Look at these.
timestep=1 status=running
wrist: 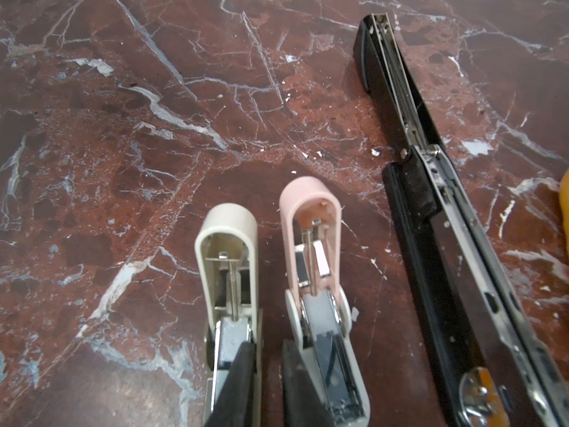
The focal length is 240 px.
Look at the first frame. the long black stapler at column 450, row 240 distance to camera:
13.4 cm
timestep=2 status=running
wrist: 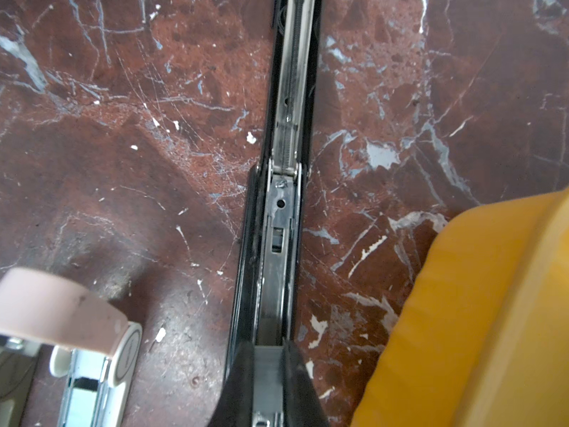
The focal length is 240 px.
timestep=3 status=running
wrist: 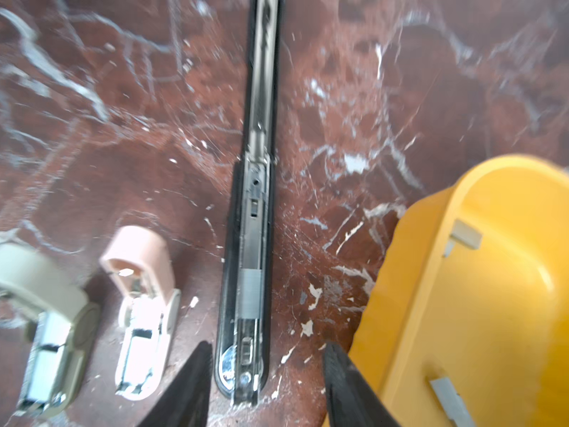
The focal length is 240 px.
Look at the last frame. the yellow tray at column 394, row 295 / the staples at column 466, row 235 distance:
9.8 cm
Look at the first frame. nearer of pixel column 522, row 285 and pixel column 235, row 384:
pixel column 235, row 384
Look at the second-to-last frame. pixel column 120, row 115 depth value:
12.6 cm
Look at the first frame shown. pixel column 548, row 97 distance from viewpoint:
22.4 cm
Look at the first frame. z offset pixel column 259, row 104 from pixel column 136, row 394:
9.0 cm
